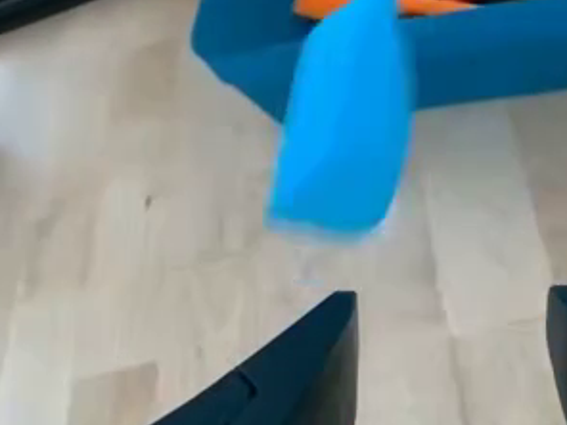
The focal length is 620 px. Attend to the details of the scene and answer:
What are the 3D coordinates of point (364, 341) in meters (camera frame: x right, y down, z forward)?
(0.035, 0.055, 0.264)

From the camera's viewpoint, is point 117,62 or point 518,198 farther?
point 117,62

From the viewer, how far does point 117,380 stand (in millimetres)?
313

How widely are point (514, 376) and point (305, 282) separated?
10.3cm

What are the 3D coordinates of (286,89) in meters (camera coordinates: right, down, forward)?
(0.002, -0.057, 0.292)

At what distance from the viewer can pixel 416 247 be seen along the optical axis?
10.69 inches

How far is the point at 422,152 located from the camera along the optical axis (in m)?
0.29

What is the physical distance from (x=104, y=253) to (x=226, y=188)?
0.08m

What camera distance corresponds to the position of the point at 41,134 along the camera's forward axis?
0.43 metres

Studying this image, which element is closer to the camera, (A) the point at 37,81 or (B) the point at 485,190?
(B) the point at 485,190

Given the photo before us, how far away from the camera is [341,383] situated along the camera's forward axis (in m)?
0.09

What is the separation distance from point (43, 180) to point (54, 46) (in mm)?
118

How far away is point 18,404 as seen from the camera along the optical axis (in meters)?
0.33

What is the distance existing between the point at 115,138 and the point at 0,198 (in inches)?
3.28

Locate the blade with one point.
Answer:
[343,138]

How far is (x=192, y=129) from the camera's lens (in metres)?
0.37

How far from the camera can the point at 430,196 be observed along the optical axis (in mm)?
280

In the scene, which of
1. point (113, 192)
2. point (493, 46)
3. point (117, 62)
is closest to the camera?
point (493, 46)
